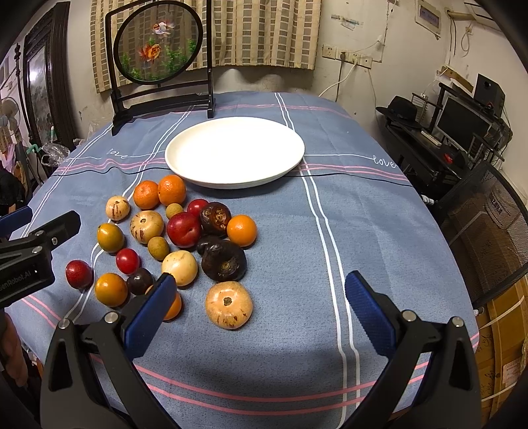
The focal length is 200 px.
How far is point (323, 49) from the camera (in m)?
0.866
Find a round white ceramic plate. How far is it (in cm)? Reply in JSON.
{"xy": [237, 152], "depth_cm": 37.7}
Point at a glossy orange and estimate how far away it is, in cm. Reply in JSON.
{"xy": [241, 227], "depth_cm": 22.3}
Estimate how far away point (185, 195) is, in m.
0.272
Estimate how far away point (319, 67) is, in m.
0.957
